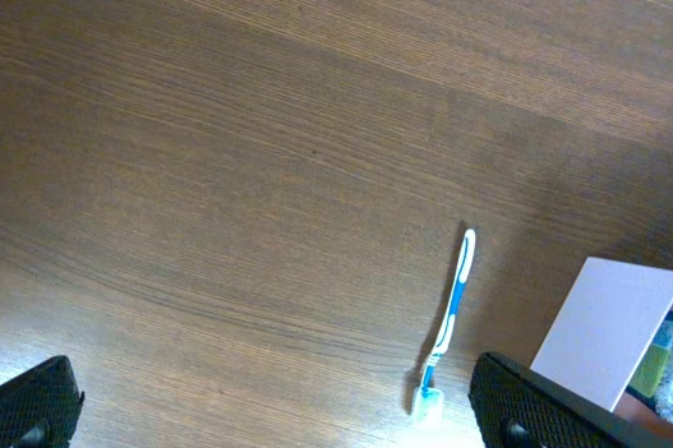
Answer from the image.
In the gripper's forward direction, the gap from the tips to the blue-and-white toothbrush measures 21 cm.
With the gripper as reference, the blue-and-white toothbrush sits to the right.
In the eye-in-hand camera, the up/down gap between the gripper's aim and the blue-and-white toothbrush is 25 cm down.
